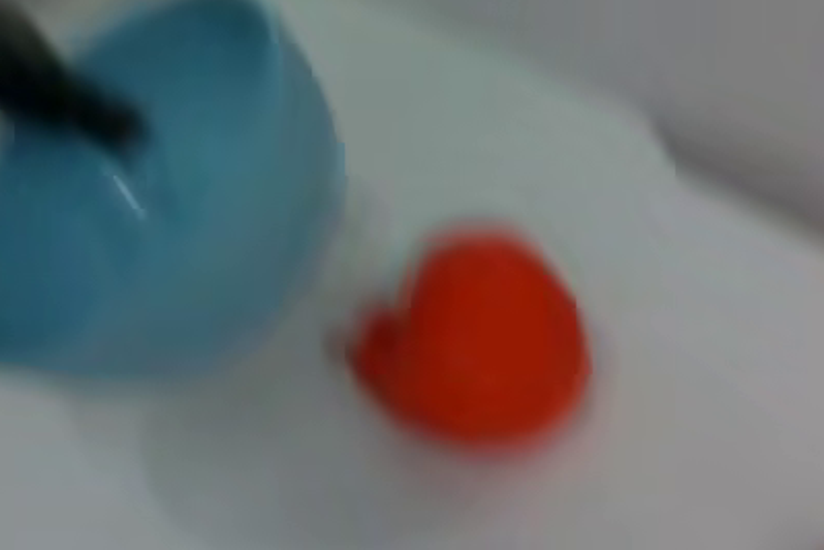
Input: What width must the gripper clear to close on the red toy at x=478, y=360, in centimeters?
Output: 7.2 cm
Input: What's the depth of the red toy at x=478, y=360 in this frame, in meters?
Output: 0.399 m
